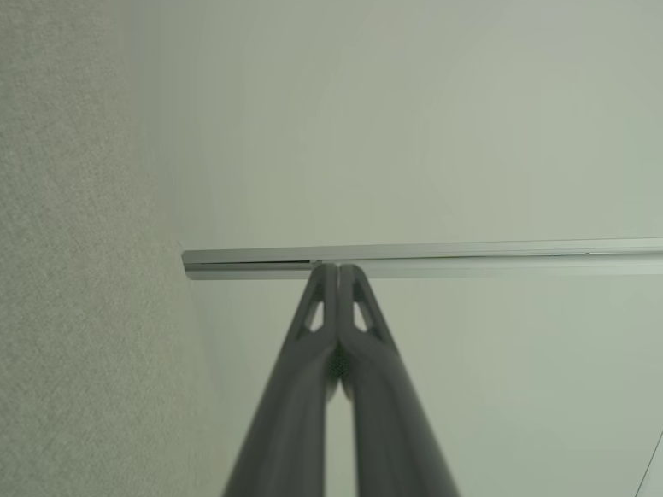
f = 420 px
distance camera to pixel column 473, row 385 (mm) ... 876
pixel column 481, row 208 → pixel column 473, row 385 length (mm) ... 402
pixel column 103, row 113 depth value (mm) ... 272
